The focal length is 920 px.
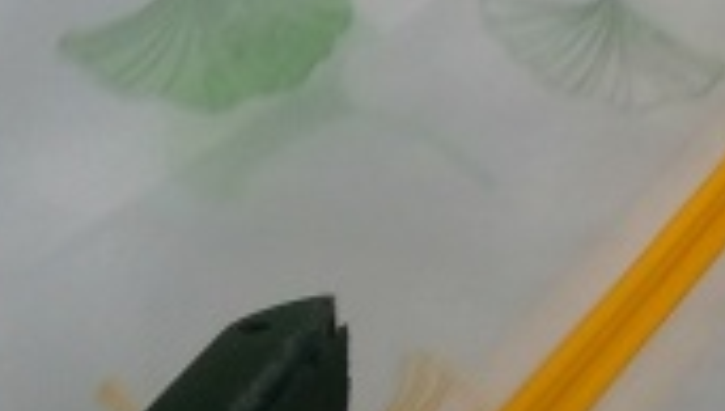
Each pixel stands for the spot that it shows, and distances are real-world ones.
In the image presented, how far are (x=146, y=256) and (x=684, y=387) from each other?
0.097 m

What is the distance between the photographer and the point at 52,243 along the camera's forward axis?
17.0 centimetres

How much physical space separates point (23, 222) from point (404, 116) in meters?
0.071

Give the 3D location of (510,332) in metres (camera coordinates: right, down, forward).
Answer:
(0.026, 0.022, 0.161)

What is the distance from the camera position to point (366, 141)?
0.185 m

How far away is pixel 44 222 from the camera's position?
0.566ft

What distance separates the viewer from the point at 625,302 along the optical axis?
164 millimetres

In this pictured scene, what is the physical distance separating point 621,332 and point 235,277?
0.069 metres

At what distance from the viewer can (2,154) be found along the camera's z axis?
0.181m

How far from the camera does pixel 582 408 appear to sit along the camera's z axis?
152mm

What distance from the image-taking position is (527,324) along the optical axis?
0.531ft

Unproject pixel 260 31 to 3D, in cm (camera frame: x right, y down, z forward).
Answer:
(-1.9, -3.5, 20.2)

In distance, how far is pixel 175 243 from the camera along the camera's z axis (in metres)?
0.171

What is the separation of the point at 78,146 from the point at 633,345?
0.350 feet

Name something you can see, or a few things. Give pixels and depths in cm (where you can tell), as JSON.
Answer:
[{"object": "orange zipper", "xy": [663, 269], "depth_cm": 16.9}, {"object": "white mesh bag", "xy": [307, 175]}]
